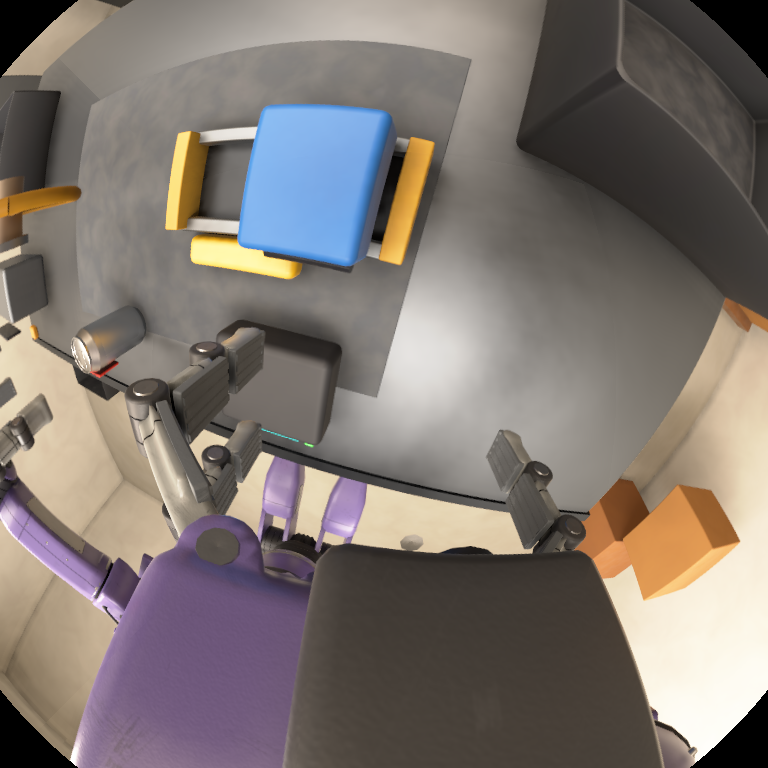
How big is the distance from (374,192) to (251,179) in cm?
9.2

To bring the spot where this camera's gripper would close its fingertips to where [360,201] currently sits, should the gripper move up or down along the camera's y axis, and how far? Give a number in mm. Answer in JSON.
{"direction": "up", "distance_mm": 141}

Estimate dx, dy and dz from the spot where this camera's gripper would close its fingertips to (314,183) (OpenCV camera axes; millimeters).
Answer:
(-46, -156, 12)

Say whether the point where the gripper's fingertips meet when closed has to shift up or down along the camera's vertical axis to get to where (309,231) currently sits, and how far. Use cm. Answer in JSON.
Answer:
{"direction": "up", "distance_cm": 12.6}

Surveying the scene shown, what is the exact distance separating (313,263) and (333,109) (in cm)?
12.8

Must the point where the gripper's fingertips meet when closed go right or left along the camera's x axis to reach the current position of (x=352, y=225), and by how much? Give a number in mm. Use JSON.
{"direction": "left", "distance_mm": 20}

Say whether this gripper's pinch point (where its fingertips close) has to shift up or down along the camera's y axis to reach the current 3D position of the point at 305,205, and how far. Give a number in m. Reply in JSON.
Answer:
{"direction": "up", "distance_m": 0.143}

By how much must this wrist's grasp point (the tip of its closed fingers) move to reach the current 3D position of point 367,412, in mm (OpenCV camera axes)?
(-19, 16, 219)

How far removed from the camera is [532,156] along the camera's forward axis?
0.199 meters

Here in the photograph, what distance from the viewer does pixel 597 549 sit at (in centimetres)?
107.6

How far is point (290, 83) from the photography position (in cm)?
17.9

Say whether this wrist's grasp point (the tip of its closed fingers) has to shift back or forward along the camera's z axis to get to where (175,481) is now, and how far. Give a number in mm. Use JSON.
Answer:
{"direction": "back", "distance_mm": 104}

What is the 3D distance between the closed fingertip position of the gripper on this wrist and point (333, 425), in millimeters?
249

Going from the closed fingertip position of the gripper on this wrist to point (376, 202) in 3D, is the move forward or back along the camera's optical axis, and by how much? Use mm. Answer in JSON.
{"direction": "forward", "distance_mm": 41}

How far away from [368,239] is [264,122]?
0.127 meters

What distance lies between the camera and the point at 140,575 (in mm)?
354

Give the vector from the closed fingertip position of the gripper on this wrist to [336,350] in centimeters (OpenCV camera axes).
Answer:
(-4.9, -5.6, 15.6)

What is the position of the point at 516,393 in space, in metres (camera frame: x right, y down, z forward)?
(0.159, 0.011, 0.331)

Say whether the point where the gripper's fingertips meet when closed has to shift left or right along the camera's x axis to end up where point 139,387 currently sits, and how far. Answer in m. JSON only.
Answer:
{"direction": "left", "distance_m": 0.070}

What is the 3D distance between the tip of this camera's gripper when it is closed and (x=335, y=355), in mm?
165
